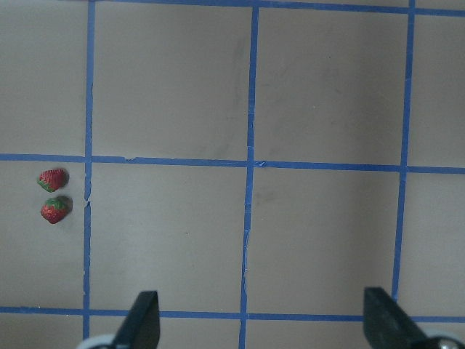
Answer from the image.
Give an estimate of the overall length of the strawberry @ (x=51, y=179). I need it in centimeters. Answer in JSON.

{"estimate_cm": 4.1}

